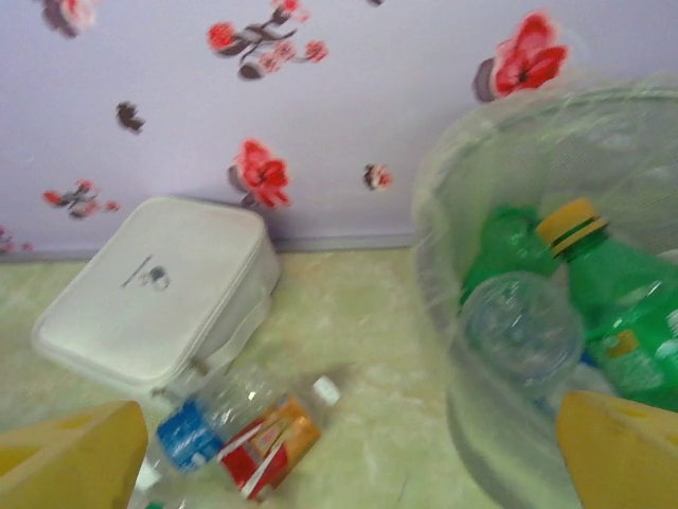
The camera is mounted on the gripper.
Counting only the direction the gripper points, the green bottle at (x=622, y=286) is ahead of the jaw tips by 10 cm.
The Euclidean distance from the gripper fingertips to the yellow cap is 19 cm.
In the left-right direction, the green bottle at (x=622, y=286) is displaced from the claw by 13 cm right.
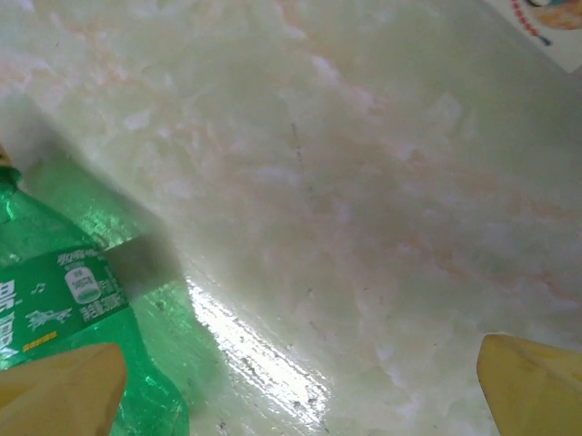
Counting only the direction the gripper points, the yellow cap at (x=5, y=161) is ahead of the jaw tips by 8 cm.
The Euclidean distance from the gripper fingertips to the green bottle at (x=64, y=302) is 9 cm.
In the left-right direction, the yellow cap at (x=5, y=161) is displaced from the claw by 12 cm left.
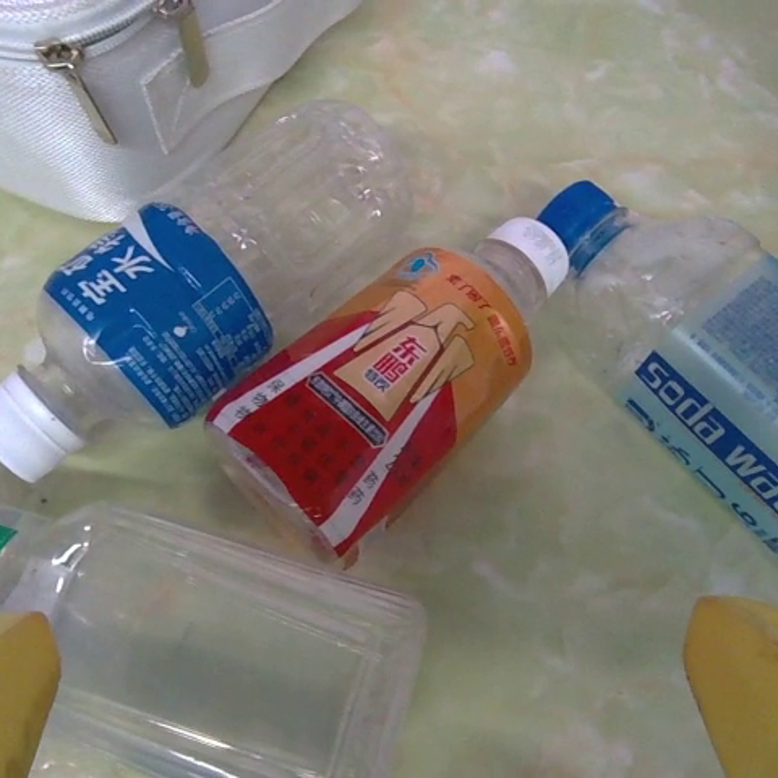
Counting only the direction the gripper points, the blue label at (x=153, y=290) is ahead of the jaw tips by 11 cm.
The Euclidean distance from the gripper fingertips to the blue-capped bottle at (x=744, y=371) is 15 cm.
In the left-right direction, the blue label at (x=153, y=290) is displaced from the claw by 6 cm left.
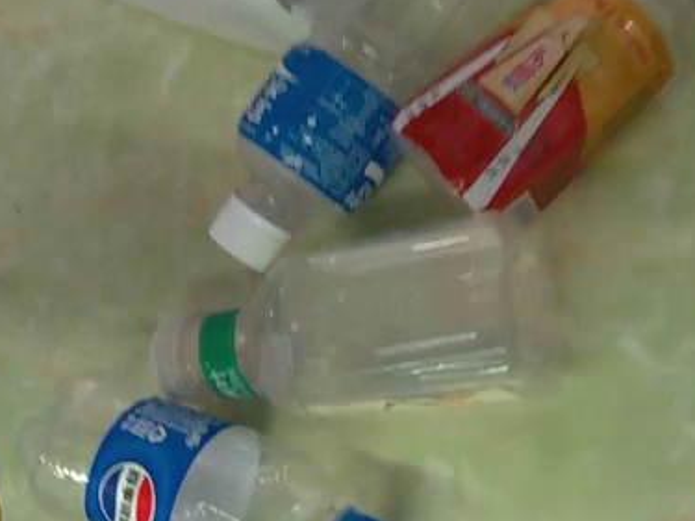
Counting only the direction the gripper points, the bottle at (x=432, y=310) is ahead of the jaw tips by 13 cm.
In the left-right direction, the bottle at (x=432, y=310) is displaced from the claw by 3 cm right.
